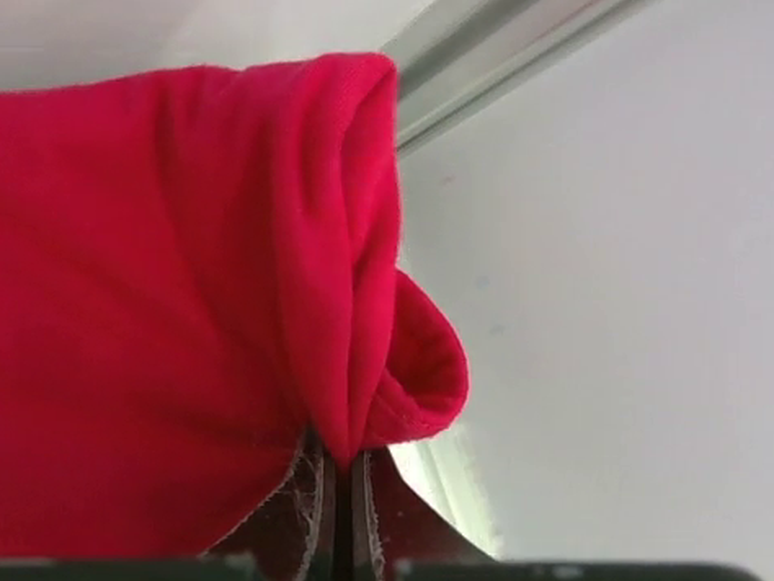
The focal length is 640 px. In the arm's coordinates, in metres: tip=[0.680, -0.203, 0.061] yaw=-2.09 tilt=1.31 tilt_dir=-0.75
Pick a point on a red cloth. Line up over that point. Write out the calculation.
Red cloth: pixel (108, 288)
Spot straight below the gripper: (346, 443)
Gap right in the image ≈ -0.052 m
Gap up in the image ≈ 0.032 m
Image right, in the arm's axes = (cos(yaw), sin(yaw)) = (cos(-2.09), sin(-2.09)) = (-0.496, -0.868)
Image up, in the arm's axes = (-sin(yaw), cos(yaw)) = (0.868, -0.496)
Move = gap right × image right + gap up × image up = -0.052 × (-0.496, -0.868) + 0.032 × (0.868, -0.496) = (0.054, 0.029) m
New position = tip + move = (0.680, -0.203) + (0.054, 0.029) = (0.734, -0.174) m
Distance to move = √(0.054² + 0.029²) = 0.061 m
Already lined up (within 0.02 m)? 0.061 ≥ 0.02, so no
